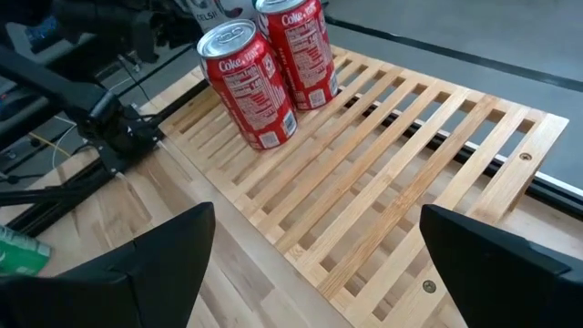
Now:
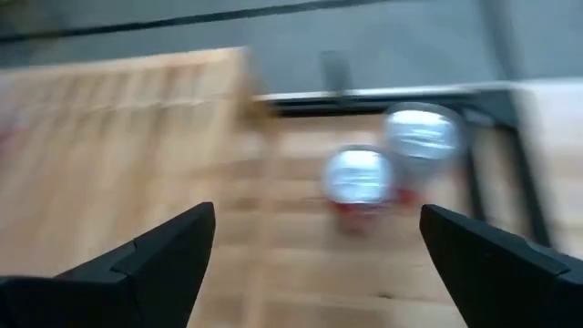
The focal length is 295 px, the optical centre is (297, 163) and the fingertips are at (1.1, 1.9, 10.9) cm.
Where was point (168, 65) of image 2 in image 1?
[494, 107]
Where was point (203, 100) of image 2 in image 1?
[511, 157]
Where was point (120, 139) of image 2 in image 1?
[408, 158]
